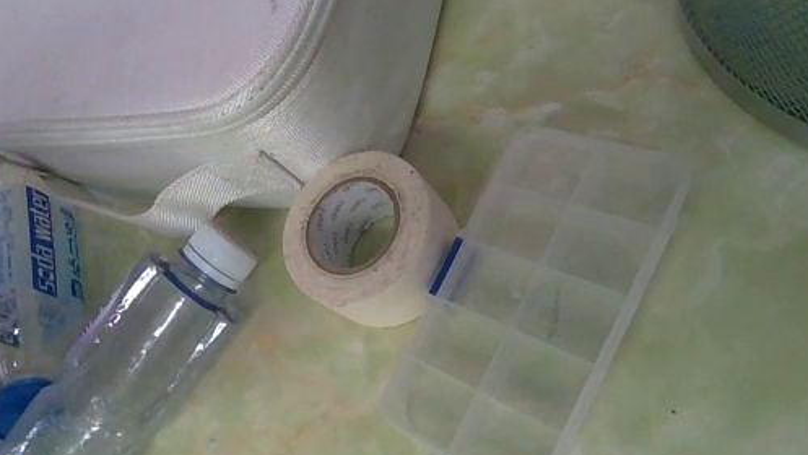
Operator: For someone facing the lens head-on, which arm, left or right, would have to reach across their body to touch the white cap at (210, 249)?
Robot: left
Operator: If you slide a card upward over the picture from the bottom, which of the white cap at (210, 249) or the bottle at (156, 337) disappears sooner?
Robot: the bottle
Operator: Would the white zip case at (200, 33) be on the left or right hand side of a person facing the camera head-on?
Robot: right
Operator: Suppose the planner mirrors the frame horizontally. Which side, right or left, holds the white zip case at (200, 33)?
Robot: right
